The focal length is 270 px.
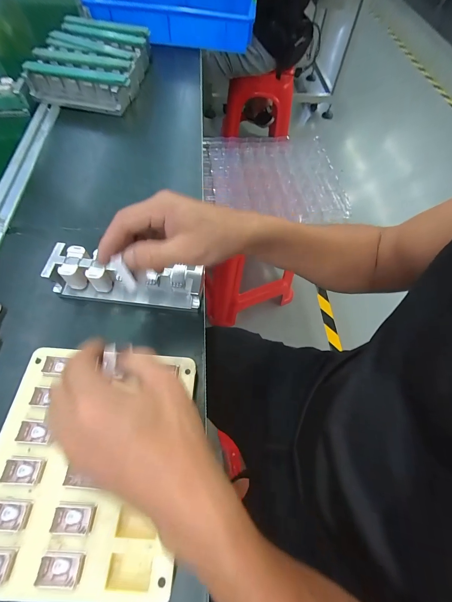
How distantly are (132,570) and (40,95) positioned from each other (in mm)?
795

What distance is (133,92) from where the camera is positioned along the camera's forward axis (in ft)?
1.982

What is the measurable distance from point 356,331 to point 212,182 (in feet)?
2.751

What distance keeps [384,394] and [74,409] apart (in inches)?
10.37

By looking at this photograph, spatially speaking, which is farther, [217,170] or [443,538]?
[217,170]

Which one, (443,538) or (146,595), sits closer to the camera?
(443,538)

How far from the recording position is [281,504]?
0.325m

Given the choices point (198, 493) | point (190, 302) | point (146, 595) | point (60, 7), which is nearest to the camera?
point (198, 493)

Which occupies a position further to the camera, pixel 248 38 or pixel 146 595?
pixel 248 38

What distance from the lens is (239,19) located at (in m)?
0.663

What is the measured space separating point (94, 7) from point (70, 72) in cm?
32.7

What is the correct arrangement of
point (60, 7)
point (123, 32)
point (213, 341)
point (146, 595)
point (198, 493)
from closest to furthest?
point (198, 493) < point (146, 595) < point (213, 341) < point (123, 32) < point (60, 7)

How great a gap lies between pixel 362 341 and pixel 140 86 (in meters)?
1.138

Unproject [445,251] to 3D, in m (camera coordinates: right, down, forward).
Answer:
(0.187, -0.043, 0.227)

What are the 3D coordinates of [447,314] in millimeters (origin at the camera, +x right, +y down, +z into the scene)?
(171, 11, 207)

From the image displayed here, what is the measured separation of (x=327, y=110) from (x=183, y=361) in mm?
2415

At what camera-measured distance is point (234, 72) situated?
1.213 m

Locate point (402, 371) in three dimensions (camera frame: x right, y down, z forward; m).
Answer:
(0.158, 0.064, 0.239)

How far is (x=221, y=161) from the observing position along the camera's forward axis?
792mm

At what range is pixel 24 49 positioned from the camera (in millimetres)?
1200

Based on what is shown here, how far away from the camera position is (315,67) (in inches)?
84.23

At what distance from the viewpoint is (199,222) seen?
0.232m

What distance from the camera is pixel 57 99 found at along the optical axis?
1.836 ft
